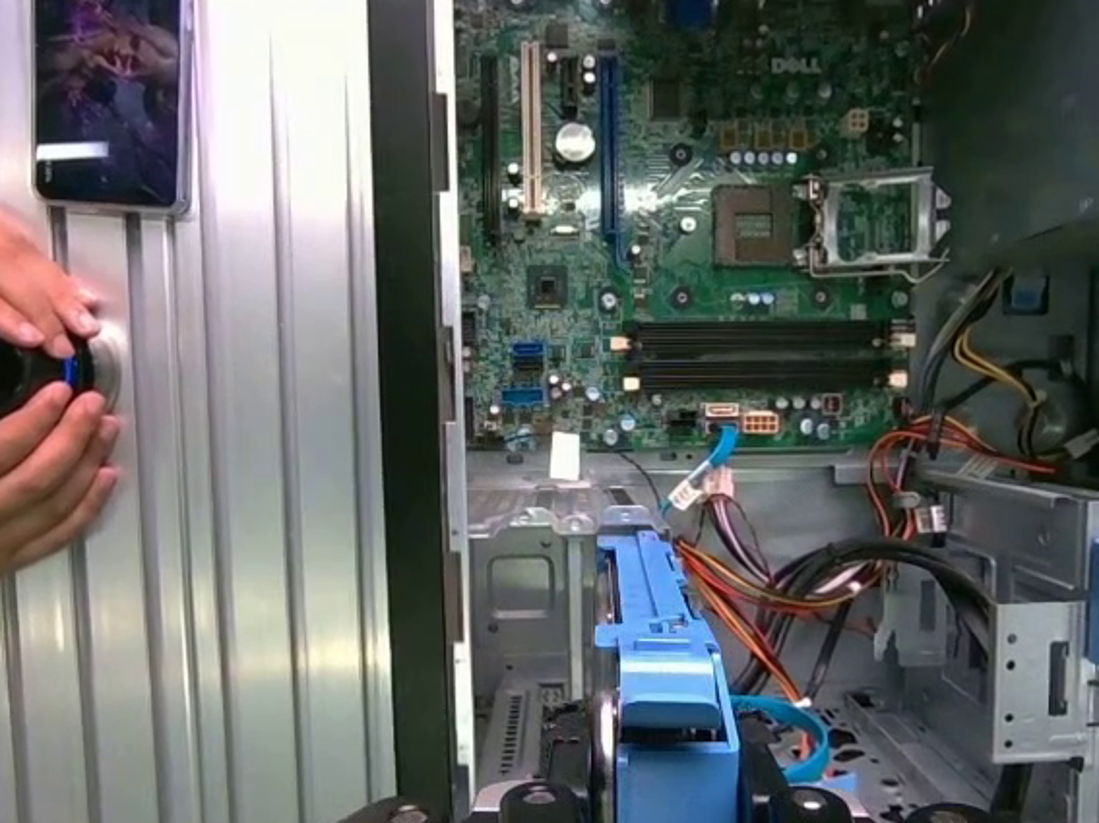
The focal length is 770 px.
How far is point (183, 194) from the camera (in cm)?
40.2
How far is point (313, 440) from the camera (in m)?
0.424
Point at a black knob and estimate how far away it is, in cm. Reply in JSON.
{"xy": [22, 370], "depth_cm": 37.0}
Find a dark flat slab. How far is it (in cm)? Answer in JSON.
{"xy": [109, 88], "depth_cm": 39.4}
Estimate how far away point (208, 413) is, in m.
0.420
